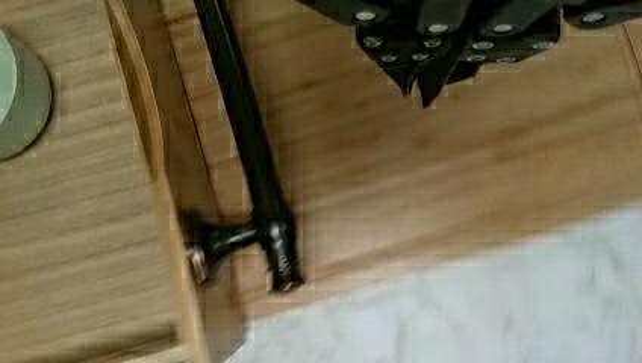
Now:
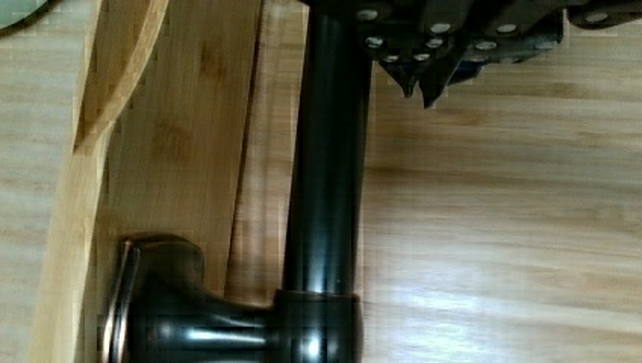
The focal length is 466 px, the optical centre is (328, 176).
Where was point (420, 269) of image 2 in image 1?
hidden
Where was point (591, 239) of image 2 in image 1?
[347, 155]
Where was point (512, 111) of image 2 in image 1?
[291, 106]
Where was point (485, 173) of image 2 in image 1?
[289, 142]
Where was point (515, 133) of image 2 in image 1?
[296, 117]
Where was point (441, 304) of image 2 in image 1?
hidden
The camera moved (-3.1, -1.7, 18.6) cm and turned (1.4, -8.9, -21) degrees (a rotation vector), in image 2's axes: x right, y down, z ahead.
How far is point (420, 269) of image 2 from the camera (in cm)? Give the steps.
Match in image 1: hidden, so can't triangulate
Depth ≈ 20.1 cm
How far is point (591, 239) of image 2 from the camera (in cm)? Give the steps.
Match in image 1: (347, 155)
Lens distortion: small
Without the rotation = (347, 155) rotated by (-1.4, 8.9, 21) degrees = (423, 188)
Parallax in x = 423 − 591 = -168 px
Pixels from centre = 423 − 328 = 95 px
Depth = (focal length × move right − pixels from centre × move ahead) ÷ parallax = (466 × (-3.1) − 95 × 18.6) ÷ (-168) = (-1444.6 − 1767) ÷ (-168) = -3211.6 ÷ (-168) = 19.1 cm
